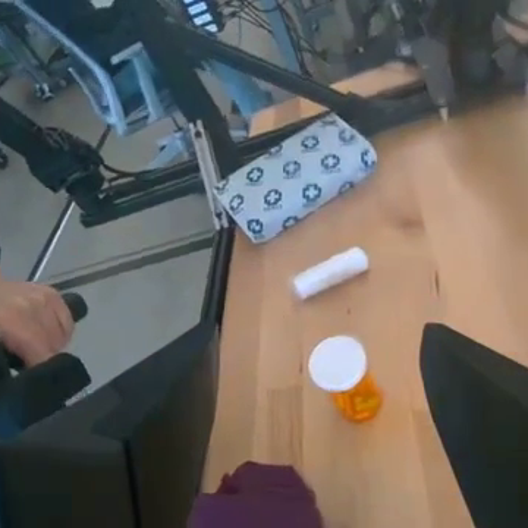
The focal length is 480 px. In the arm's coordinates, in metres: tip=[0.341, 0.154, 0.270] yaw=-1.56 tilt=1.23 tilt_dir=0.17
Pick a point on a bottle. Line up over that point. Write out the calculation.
Bottle: at (345, 377)
Where the gripper would land: below the picture
Gap right in the picture ≈ -0.055 m
Gap up in the picture ≈ 0.134 m
Picture right, in the arm's axes = (cos(yaw), sin(yaw)) = (cos(-1.56), sin(-1.56)) = (0.011, -1.000)
Picture up, in the arm's axes = (-sin(yaw), cos(yaw)) = (1.000, 0.011)
Move = gap right × picture right + gap up × picture up = -0.055 × (0.011, -1.000) + 0.134 × (1.000, 0.011) = (0.133, 0.056) m
New position = tip + move = (0.341, 0.154) + (0.133, 0.056) = (0.474, 0.210) m
Length of the move = √(0.133² + 0.056²) = 0.144 m
Lined up to begin with (within 0.02 m)? 0.144 ≥ 0.02, so no
